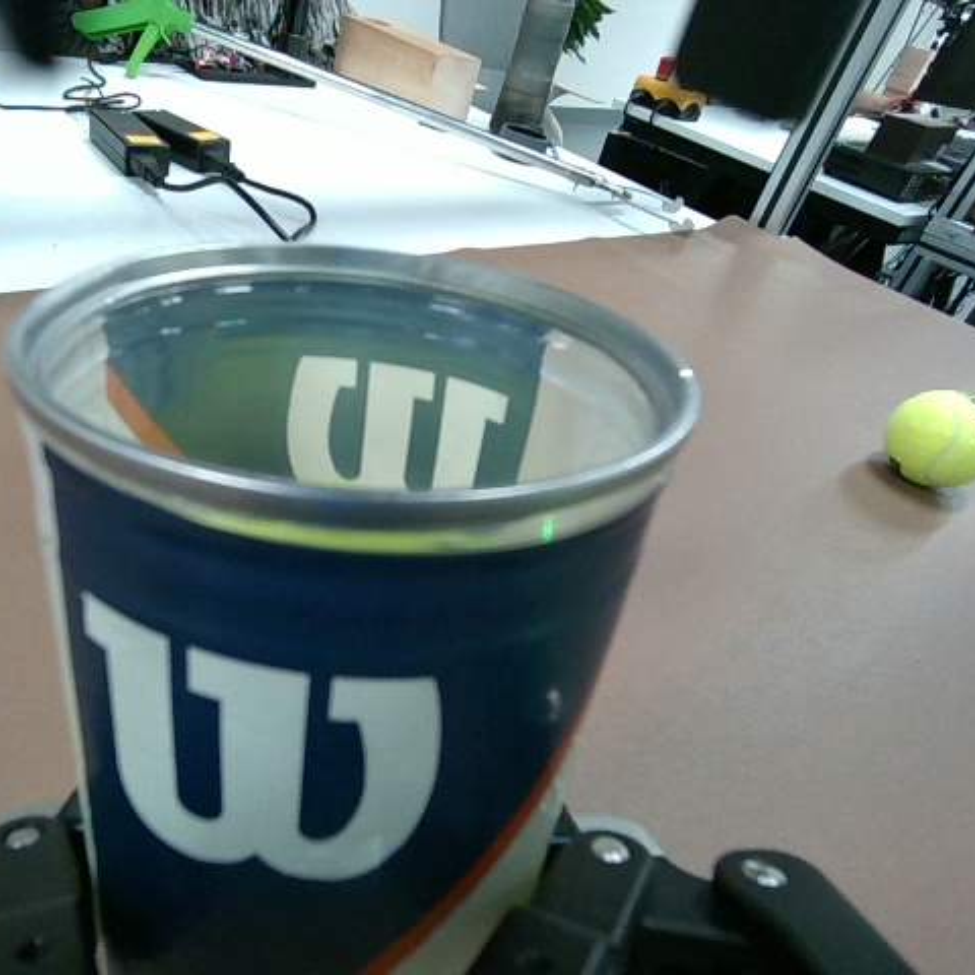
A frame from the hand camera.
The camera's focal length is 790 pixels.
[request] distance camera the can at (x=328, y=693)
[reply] About 0.078 m.
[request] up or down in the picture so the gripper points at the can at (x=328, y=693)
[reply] Up in the wrist-cam view.
